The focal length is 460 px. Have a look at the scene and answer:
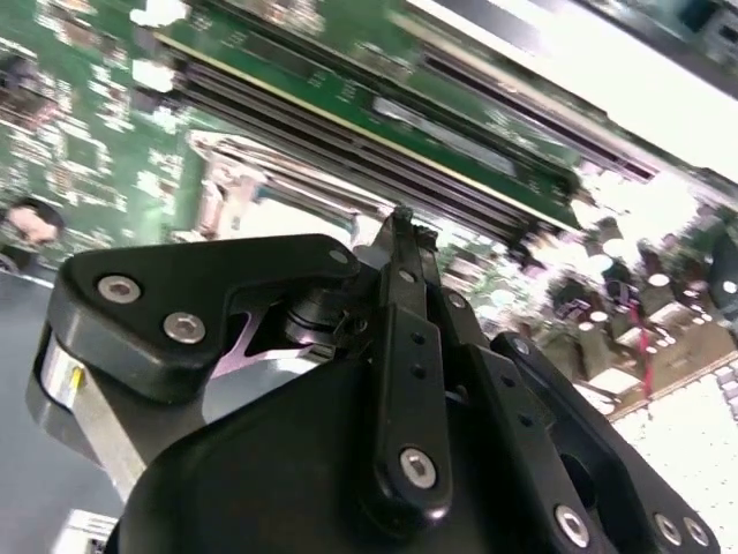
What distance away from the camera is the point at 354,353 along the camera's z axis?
102mm

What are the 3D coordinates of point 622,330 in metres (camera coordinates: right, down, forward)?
(0.113, 0.025, 0.201)

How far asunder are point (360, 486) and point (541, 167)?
130 mm

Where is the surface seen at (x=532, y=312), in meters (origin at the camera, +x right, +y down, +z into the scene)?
(0.078, 0.018, 0.217)

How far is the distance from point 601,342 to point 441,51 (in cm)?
14.9

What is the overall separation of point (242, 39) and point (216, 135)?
0.156 ft

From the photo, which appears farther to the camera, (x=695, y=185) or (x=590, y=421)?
(x=695, y=185)

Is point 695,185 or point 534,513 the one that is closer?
point 534,513

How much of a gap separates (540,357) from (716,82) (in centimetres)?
7.0

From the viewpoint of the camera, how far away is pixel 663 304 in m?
0.185

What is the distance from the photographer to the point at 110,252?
0.078 metres

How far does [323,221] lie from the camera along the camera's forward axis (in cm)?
18.4

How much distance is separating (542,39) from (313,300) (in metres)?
0.070

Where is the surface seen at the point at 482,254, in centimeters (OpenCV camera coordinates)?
(4.9, -0.9, 19.5)

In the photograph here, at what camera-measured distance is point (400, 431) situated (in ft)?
0.219

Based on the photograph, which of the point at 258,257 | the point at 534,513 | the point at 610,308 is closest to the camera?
the point at 534,513

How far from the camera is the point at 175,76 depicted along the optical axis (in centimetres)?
14.0

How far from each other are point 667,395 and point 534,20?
0.177 meters

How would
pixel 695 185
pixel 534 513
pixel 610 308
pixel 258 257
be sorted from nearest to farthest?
1. pixel 534 513
2. pixel 258 257
3. pixel 695 185
4. pixel 610 308

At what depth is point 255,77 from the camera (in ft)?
0.393

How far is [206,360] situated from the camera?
7.0 cm

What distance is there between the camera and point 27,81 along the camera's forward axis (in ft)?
0.534

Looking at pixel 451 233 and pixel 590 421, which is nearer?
pixel 590 421
